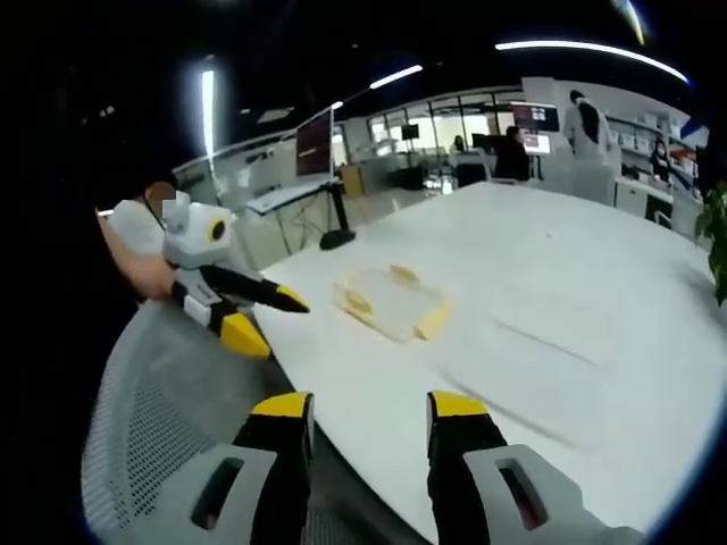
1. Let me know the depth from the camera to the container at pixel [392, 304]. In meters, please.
0.359 meters
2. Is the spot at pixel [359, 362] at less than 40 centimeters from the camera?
yes
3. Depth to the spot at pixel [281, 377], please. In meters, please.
0.292 meters
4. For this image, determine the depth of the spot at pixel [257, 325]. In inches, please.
15.4 inches
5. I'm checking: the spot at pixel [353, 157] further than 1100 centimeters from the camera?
no
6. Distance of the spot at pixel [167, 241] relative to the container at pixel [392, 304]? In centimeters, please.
31.4 centimeters
